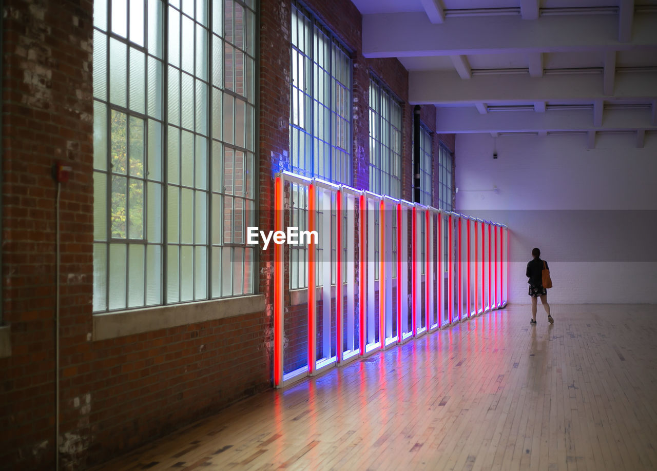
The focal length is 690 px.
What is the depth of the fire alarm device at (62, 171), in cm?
397.1
